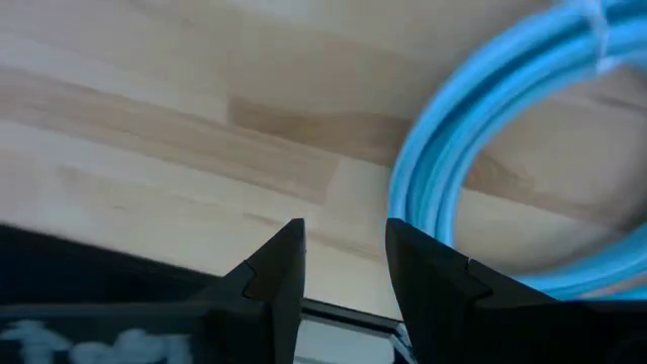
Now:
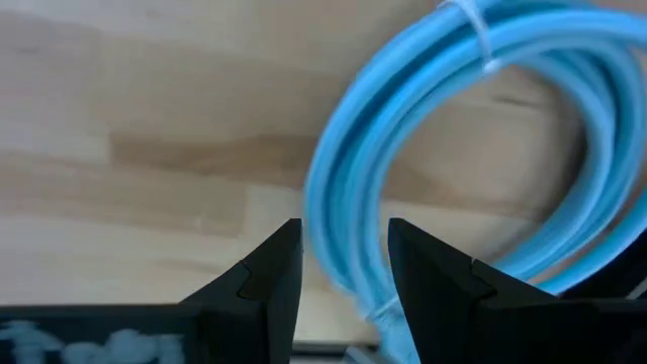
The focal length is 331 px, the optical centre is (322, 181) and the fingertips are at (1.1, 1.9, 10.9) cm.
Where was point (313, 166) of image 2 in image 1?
[404, 148]
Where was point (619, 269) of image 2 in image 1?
out of view
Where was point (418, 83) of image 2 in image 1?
[518, 79]
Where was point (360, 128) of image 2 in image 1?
[455, 117]
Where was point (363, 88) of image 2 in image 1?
[461, 81]
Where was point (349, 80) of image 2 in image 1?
[450, 72]
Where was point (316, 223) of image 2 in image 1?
[398, 202]
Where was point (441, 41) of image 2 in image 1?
[550, 39]
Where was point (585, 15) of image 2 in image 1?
out of view
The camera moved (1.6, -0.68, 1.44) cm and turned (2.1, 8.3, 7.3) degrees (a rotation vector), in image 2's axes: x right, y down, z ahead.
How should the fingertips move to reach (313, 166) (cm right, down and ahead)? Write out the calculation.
In image 1: (404, 148)
Lens distortion: small
Corrected for the turn = (404, 148) rotated by (-2.1, -8.3, -7.3) degrees = (351, 154)
Disparity in x = 351 - 313 = 38 px
Pixels from centre = 351 - 322 = 29 px
Depth = (focal length * move right - pixels from centre * move ahead) / disparity = (331 * 1.6 - 29 * 1.44) / 38 = (529.6 - 41.76) / 38 = 487.84 / 38 = 12.8 cm
Right of the camera = (x - centre x) * depth / focal length = (313 - 322) * 12.8 / 331 = -0.3 cm
Down from the camera = (y - centre y) * depth / focal length = (166 - 181) * 12.8 / 331 = -0.6 cm
From the fingertips = (right, down, depth) - fingertips = (-0.3, -0.6, 12.8) - (1.1, 1.9, 10.9) = (-1.4, -2.5, 1.9) cm
Between the fingers? no
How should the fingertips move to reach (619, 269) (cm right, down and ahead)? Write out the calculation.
In image 1: out of view, so can't triangulate
Estimated depth: about 18.0 cm
Right of the camera: about 16.4 cm
Down from the camera: about 4.9 cm
From the fingertips = (right, down, depth) - fingertips = (16.4, 4.9, 18.0) - (1.1, 1.9, 10.9) = (15.3, 3.0, 7.1) cm
Between the fingers? no
